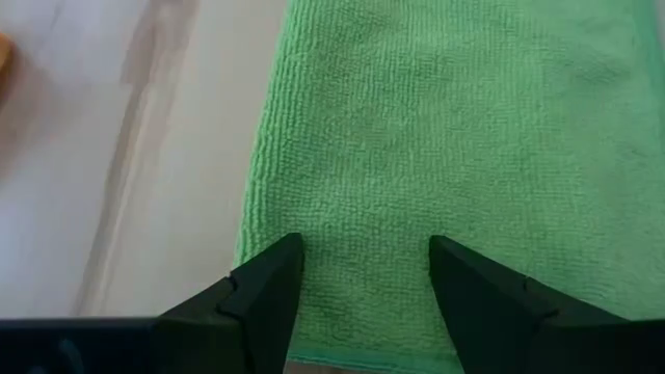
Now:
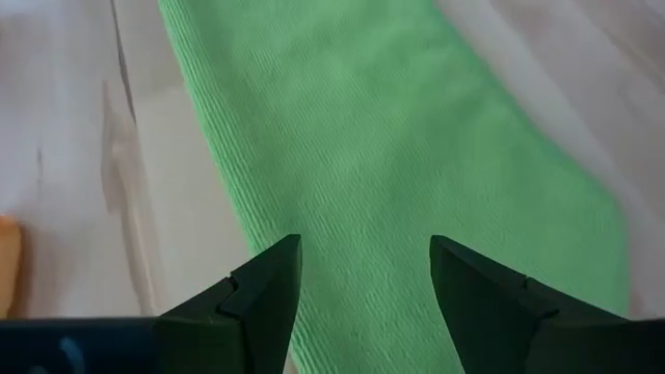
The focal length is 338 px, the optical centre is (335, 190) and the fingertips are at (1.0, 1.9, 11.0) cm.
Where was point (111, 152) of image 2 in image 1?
[157, 15]
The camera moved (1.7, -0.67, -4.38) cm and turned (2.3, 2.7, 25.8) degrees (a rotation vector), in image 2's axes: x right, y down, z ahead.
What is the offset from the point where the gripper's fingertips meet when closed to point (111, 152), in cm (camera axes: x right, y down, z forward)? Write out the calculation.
Match in image 1: (157, 15)
Lens distortion: small
Without the rotation = (157, 15) rotated by (-2.3, -2.7, -25.8) degrees = (82, 125)
Shift in x = 82 - 111 = -29 px
Pixels from centre = 82 - 335 = -253 px
Depth = (focal length · move right - pixels from centre · move ahead) / shift = (338 · 1.7 - (-253) · (-4.38)) / (-29) = (574.6 - 1108.14) / (-29) = -533.54 / (-29) = 18.4 cm
Right of the camera = (x - centre x) · depth / focal length = (111 - 335) · 18.4 / 338 = -12.2 cm
Down from the camera = (y - centre y) · depth / focal length = (152 - 190) · 18.4 / 338 = -2.1 cm
From the fingertips = (right, down, depth) - fingertips = (-12.2, -2.1, 18.4) - (1.0, 1.9, 11.0) = (-13.2, -4.0, 7.4) cm
If I closed now, would that point be between the fingertips? no
